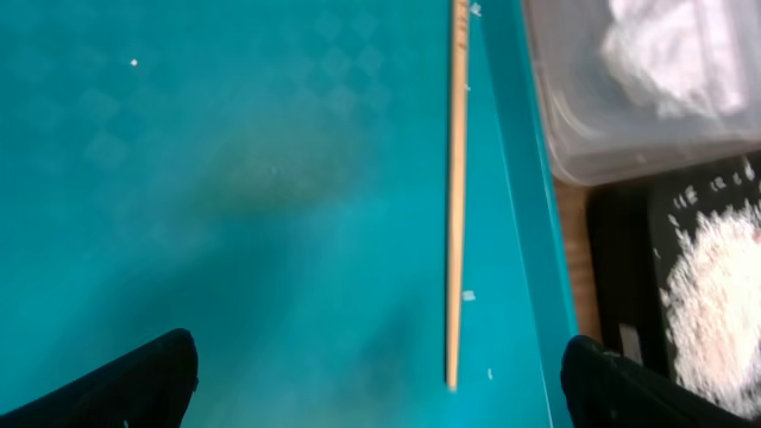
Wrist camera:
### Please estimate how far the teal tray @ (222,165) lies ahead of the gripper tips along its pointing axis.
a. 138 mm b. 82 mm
b

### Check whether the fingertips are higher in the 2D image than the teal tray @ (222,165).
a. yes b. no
b

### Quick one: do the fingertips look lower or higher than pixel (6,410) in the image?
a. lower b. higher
b

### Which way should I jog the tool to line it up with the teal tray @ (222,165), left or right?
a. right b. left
b

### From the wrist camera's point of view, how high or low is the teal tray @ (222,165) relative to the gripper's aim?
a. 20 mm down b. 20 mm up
b

